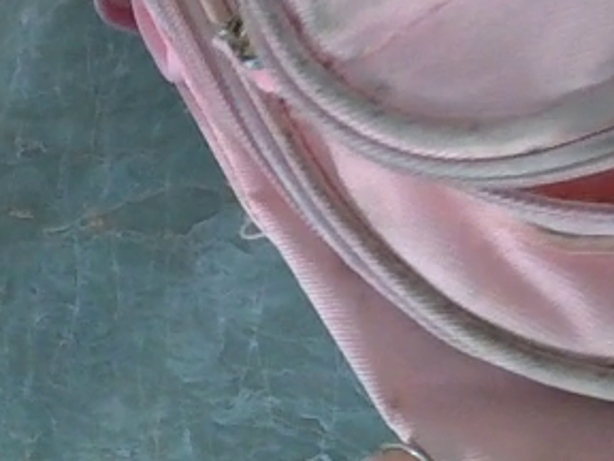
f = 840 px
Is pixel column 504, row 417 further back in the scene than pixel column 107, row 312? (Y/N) N
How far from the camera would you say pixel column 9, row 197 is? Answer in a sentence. Pixel column 9, row 197 lies at roughly 0.321m from the camera.
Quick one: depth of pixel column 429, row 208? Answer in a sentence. The estimated depth of pixel column 429, row 208 from the camera is 0.178m.
